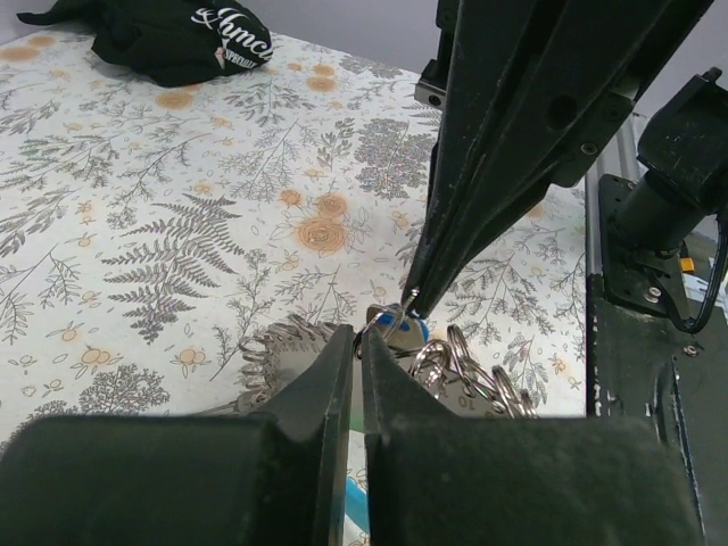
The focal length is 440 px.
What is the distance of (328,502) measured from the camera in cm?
5.8

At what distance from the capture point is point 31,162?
394mm

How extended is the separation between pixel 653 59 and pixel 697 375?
0.297 m

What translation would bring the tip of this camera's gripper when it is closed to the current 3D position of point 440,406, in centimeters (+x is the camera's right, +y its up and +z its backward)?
(1.7, -0.5, 6.9)

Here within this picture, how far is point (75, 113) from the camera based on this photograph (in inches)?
17.79

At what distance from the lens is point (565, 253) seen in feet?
1.370

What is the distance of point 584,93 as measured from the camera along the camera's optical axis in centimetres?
11.6

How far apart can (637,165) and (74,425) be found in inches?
25.20

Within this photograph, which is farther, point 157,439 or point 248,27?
point 248,27

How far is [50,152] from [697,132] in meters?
0.550

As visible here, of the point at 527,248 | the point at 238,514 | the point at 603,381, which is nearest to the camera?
the point at 238,514

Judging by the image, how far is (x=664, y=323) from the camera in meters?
0.368

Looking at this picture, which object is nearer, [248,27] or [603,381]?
[603,381]

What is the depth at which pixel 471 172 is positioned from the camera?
0.136 metres

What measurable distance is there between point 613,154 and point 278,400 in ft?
1.970

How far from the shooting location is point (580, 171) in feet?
0.560

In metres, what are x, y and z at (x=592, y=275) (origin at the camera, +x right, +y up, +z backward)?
(0.205, 0.002, -0.400)

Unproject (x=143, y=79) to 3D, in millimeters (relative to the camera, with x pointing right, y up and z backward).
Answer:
(-262, 235, -515)

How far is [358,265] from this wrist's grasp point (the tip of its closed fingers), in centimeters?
22.1

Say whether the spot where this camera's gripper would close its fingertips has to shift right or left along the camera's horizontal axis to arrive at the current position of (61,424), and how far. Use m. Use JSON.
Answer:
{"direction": "left", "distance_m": 0.019}

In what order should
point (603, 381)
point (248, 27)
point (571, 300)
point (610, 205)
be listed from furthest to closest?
point (248, 27) > point (610, 205) > point (571, 300) > point (603, 381)

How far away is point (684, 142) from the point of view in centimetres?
33.9

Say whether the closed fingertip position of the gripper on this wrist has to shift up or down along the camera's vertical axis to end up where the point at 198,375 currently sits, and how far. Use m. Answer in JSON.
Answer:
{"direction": "down", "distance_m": 0.044}

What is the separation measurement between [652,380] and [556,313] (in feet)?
0.272

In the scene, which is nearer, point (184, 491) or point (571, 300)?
point (184, 491)

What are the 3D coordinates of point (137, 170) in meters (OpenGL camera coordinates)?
(-0.213, 0.101, -0.408)

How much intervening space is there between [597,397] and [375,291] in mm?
179
